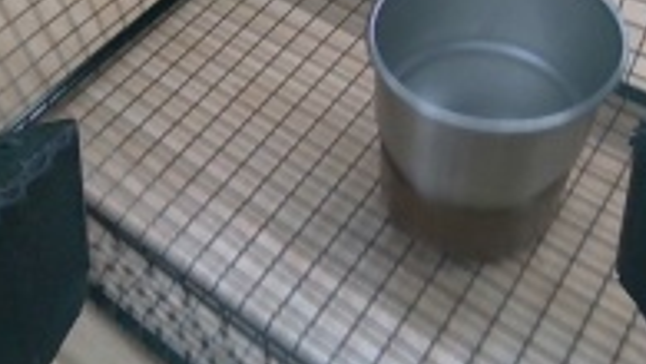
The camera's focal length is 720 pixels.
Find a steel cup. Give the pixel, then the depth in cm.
(491, 94), 26.5 centimetres
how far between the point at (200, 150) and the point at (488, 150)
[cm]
14.3 centimetres
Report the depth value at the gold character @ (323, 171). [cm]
I can't tell, because I don't see any gold character.
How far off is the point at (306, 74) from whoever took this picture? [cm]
33.7 centimetres
